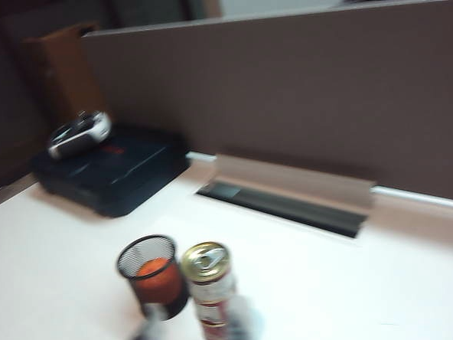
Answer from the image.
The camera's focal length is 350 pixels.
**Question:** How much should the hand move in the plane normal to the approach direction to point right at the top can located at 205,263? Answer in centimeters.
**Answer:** 1.7cm left and 18.2cm down

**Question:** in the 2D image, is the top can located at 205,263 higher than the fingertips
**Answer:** yes

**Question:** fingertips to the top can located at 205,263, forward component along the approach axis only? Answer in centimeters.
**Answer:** 20.6cm

